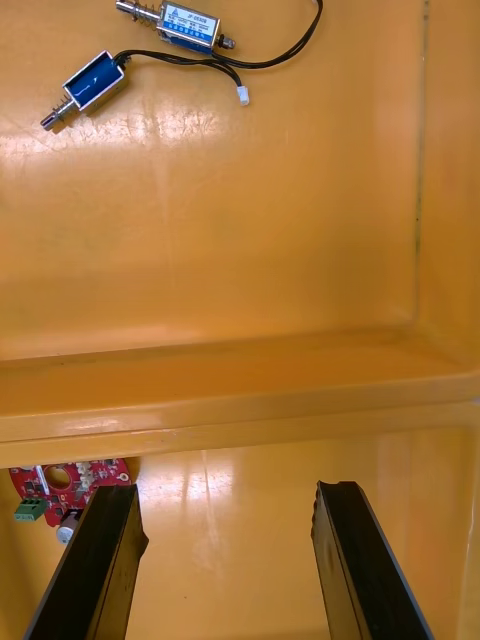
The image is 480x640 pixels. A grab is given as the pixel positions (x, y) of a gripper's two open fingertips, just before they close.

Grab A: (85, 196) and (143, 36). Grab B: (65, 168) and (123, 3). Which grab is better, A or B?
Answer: B

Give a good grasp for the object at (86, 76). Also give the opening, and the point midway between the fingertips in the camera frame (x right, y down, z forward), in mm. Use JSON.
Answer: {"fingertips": [[70, 59], [115, 122]], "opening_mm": 38, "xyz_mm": [-74, -118, 210]}

